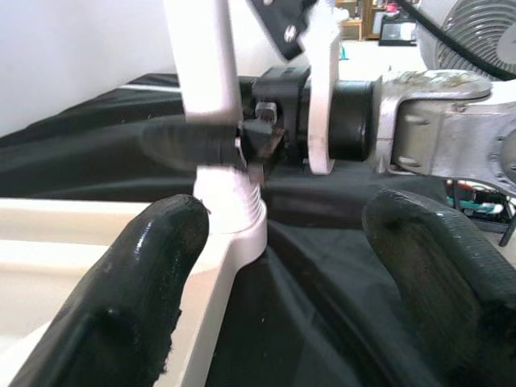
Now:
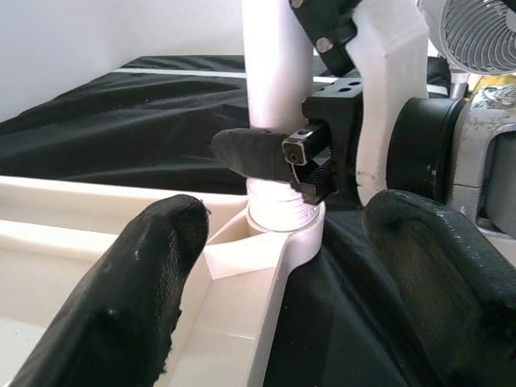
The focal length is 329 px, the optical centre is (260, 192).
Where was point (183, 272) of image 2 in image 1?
on the gripper
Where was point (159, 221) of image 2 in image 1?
on the gripper
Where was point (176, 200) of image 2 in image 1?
on the gripper
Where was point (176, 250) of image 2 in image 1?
on the gripper
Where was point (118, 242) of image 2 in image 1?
on the gripper
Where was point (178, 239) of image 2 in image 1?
on the gripper
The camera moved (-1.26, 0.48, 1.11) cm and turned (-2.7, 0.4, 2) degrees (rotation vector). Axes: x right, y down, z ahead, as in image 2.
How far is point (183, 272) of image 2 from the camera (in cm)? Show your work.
Match in image 1: it moves with the camera, so can't triangulate
Depth by eye: about 8.4 cm
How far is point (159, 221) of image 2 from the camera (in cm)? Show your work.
Match in image 1: it moves with the camera, so can't triangulate
Depth by eye: about 7.5 cm
